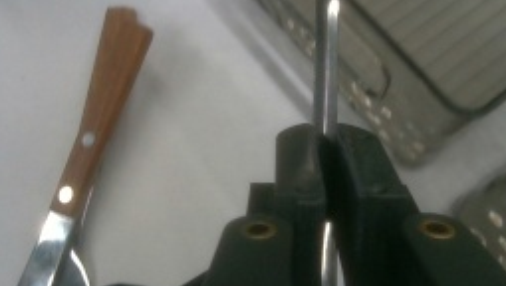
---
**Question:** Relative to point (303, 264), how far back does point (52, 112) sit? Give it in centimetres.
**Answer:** 17.1 centimetres.

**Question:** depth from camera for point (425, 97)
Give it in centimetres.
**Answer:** 15.5 centimetres.

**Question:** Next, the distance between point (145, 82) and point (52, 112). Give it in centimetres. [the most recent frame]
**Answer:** 5.3 centimetres.

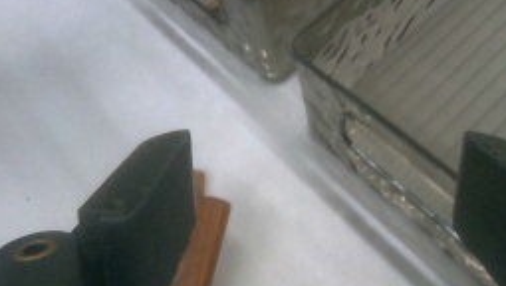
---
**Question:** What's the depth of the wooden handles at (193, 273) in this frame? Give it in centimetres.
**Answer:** 20.1 centimetres.

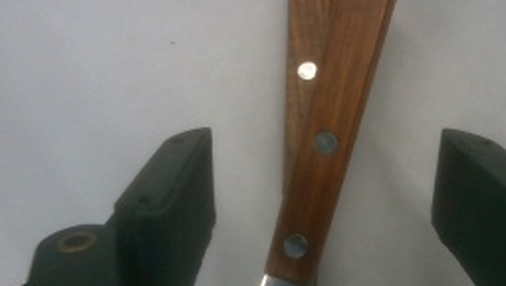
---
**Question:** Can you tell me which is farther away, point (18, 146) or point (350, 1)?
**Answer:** Point (18, 146).

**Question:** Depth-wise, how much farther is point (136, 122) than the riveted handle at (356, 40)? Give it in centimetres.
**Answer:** 4.4 centimetres.

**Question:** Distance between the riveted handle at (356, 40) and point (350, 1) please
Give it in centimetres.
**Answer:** 1.1 centimetres.

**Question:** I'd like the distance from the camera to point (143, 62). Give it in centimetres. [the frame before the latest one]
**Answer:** 30.2 centimetres.

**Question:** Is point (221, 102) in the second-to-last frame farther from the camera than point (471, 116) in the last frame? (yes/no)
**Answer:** Yes.

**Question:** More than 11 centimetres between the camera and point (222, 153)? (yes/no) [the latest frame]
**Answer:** Yes.

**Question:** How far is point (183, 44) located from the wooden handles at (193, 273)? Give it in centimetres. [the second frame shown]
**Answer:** 16.4 centimetres.

